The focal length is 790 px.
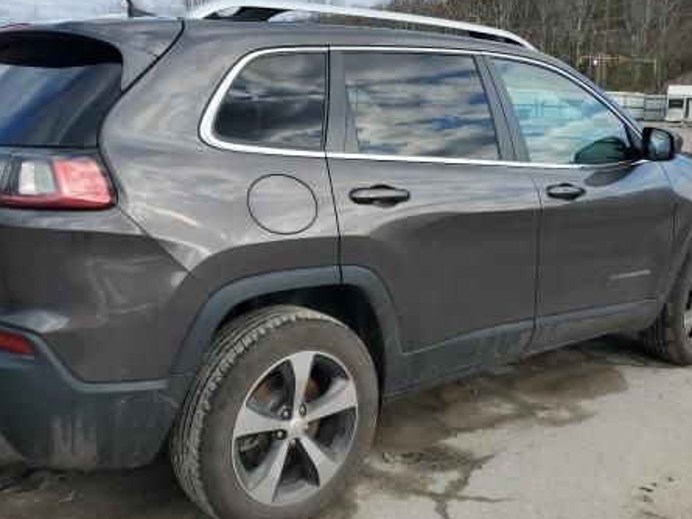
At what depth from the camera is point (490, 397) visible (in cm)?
416

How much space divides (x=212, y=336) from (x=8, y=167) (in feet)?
2.67

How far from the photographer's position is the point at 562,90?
3850 mm

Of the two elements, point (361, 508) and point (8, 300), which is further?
point (361, 508)

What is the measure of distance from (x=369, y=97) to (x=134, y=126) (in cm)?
99

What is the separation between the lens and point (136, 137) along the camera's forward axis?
93.4 inches

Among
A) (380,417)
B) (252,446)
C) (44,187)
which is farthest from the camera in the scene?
(380,417)

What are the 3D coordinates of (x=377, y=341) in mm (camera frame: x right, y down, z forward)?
(117, 311, 3022)

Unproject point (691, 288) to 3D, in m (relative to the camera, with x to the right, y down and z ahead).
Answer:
(1.96, 0.16, 4.63)

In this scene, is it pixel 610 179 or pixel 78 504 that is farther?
pixel 610 179

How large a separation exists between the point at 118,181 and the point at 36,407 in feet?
2.32

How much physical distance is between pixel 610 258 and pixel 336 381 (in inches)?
69.1

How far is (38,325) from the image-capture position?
2222 millimetres

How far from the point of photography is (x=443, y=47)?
3.34 meters

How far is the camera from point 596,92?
399 cm

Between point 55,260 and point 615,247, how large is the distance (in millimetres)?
2734

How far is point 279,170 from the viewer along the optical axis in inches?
104

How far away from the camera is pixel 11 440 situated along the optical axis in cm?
231

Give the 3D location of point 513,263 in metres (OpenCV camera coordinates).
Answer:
(0.71, 0.02, 3.41)

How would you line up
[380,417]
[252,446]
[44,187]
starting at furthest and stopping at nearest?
[380,417]
[252,446]
[44,187]

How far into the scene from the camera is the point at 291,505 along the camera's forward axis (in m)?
2.76

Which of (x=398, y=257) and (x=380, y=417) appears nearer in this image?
(x=398, y=257)

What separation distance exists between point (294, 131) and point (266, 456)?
114 centimetres
